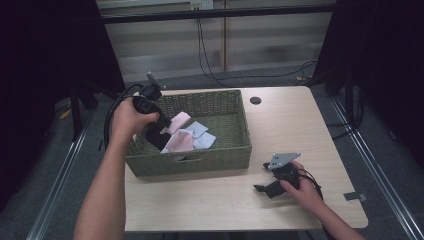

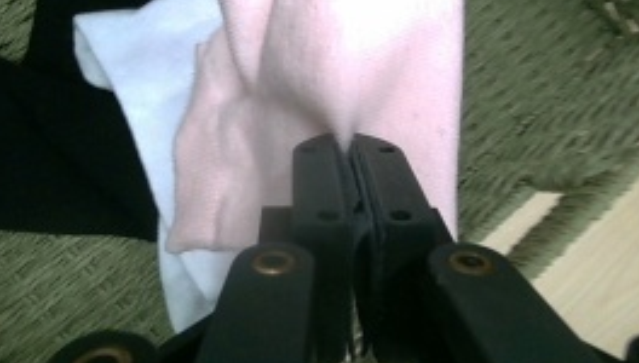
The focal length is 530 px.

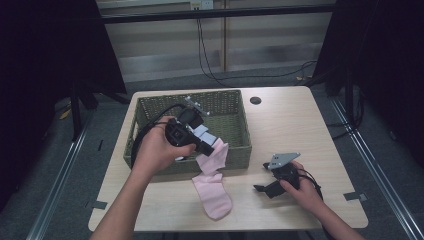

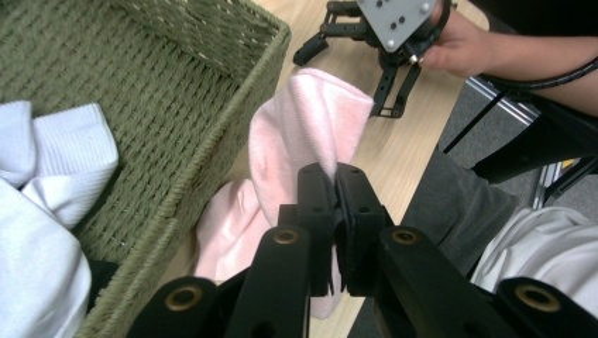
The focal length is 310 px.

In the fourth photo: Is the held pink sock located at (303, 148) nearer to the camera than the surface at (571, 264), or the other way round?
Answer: held pink sock located at (303, 148)
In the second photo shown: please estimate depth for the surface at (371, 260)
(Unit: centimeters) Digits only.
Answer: 8.5
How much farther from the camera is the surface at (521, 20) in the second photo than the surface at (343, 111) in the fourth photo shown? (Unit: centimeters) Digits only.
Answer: 18.0
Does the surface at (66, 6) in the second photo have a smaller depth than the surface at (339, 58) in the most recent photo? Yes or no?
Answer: yes
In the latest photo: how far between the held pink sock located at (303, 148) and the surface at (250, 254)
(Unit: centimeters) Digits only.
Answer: 18.9
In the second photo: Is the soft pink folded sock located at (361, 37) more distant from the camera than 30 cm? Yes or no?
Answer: no
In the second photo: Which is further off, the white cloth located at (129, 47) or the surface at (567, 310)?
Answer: surface at (567, 310)
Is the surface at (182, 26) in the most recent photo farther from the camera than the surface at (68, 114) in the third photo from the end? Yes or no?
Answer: yes
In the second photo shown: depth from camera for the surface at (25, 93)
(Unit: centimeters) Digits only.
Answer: 21.4
